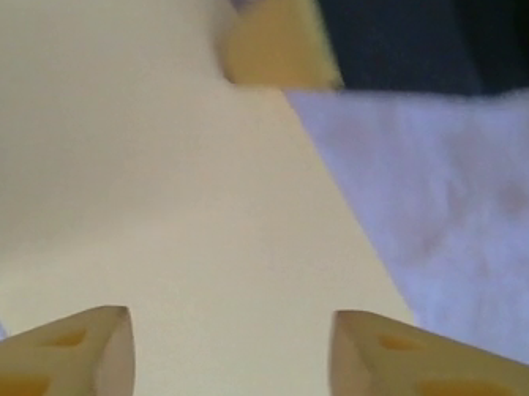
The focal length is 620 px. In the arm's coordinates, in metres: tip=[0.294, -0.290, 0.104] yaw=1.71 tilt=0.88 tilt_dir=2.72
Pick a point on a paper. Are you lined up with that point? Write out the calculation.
Paper: at (21, 2)
Spot straight below the gripper: (49, 311)
Error right in the picture ~ -0.016 m
Error up in the picture ~ 0.085 m
Picture right, in the arm's axes = (cos(yaw), sin(yaw)) = (cos(1.71), sin(1.71)) = (-0.139, 0.990)
Picture up, in the arm's axes = (-sin(yaw), cos(yaw)) = (-0.990, -0.139)
Move = error right * picture right + error up * picture up = -0.016 * (-0.139, 0.990) + 0.085 * (-0.990, -0.139) = (-0.082, -0.028) m
Target = tip + move = (0.294, -0.290) + (-0.082, -0.028) = (0.212, -0.318) m
Distance to move = sqrt((-0.082)**2 + (-0.028)**2) = 0.087 m
Lined up (within 0.02 m)? 0.087 >= 0.02, so no
